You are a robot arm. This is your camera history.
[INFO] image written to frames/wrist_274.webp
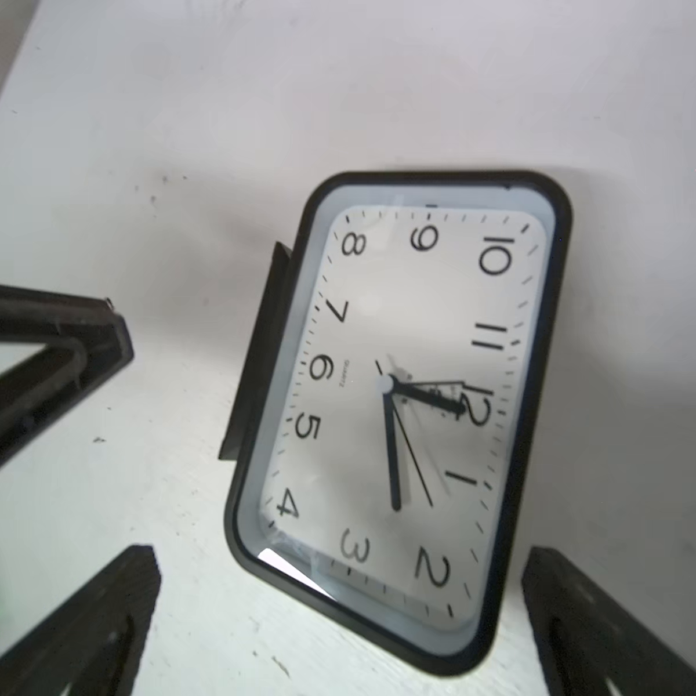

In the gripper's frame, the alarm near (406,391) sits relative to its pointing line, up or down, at 12 millimetres up.
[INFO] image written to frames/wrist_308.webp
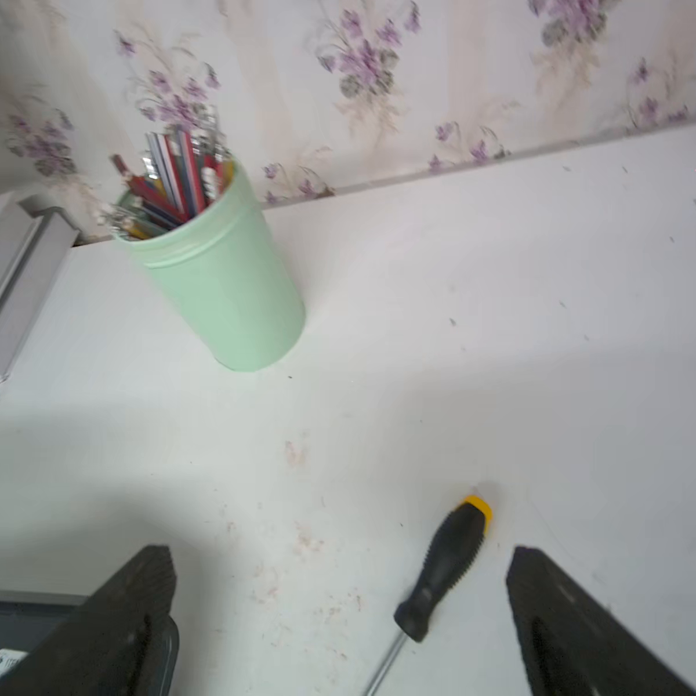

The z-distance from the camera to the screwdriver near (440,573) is 236 millimetres.
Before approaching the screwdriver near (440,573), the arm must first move 63 millimetres to the right and 132 millimetres down.
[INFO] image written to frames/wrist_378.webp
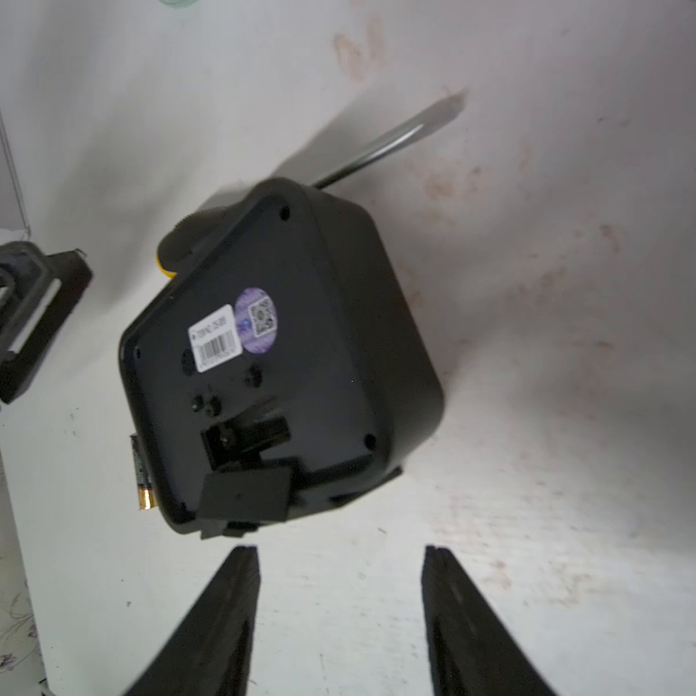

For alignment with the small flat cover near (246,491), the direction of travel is left.
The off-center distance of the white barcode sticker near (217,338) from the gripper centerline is 50 millimetres to the left.
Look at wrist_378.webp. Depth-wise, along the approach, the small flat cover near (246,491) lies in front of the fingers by 49 millimetres.
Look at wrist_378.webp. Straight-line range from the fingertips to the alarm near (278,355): 68 millimetres.
